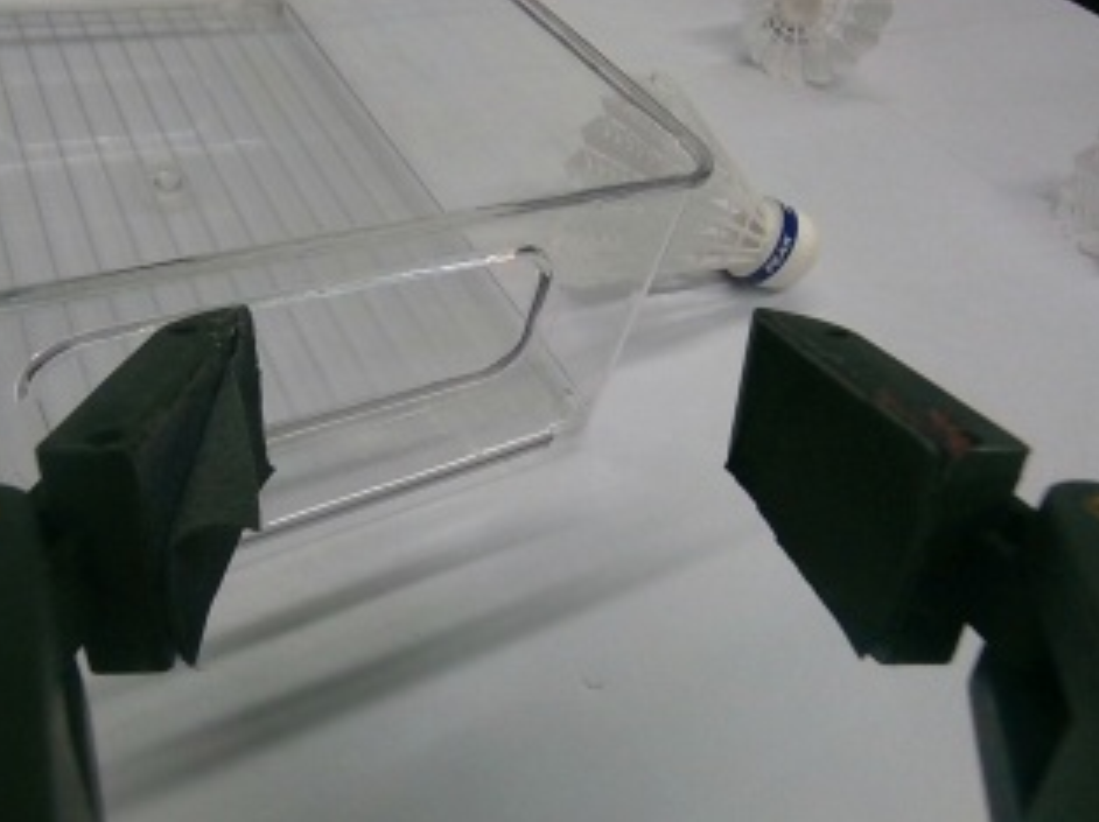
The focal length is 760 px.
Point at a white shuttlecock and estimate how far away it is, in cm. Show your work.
Position in the image: (810, 29)
Endpoints: (743, 36), (876, 36)
Size in pixels = 876 - 743 = 133 px
Real size ≈ 5.8 cm
Depth = focal length * real size / size in pixels = 760 * 5.8 / 133 = 33.1 cm
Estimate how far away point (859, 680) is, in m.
0.16
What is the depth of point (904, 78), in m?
0.38
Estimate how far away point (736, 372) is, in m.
0.22
